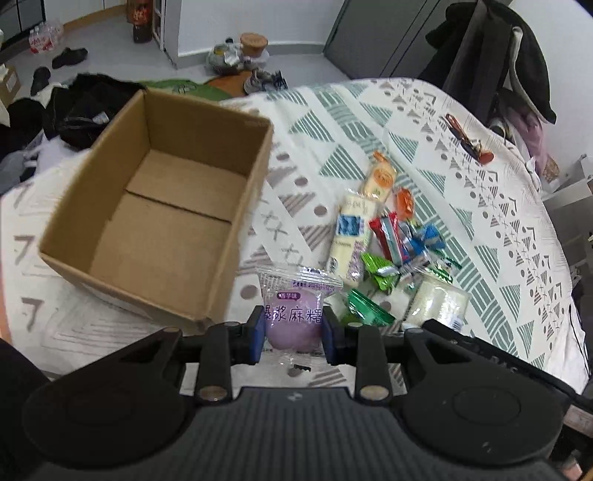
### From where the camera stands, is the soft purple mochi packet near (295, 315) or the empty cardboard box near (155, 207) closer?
soft purple mochi packet

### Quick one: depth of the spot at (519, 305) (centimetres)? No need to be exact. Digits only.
34

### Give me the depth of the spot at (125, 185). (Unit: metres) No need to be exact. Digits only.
0.27

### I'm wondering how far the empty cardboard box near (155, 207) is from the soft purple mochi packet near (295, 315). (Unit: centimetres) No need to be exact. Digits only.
22

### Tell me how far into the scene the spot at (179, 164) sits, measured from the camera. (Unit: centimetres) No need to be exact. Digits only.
30

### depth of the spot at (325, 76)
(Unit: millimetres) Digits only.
1263

